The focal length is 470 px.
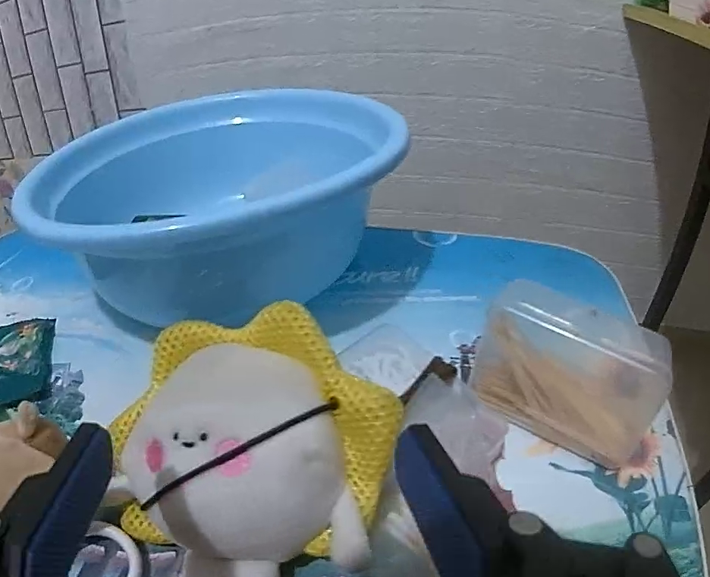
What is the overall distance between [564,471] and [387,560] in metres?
0.10

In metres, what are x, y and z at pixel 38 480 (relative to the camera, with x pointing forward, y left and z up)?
(0.070, 0.060, -0.038)

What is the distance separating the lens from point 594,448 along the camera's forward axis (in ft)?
0.62

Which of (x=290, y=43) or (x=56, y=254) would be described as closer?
(x=56, y=254)

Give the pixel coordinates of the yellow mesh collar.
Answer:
(372, 416)

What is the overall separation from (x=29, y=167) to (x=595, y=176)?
4.147 feet

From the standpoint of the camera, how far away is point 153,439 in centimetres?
13.7

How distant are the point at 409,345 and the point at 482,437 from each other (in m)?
0.05

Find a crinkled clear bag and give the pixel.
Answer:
(441, 422)

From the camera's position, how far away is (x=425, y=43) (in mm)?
690

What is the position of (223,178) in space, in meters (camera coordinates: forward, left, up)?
(0.380, 0.110, 0.096)

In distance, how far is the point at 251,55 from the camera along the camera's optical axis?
2.406 ft

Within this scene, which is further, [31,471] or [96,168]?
[96,168]

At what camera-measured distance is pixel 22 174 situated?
932mm

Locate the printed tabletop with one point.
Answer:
(548, 278)

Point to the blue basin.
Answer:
[214,202]

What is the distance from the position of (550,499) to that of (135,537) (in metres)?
0.18

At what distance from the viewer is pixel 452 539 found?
79 mm

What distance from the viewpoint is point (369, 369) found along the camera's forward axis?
20.1 cm

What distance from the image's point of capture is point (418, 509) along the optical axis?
3.76 inches

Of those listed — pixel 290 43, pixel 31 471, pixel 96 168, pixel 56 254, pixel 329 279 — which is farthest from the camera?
pixel 290 43
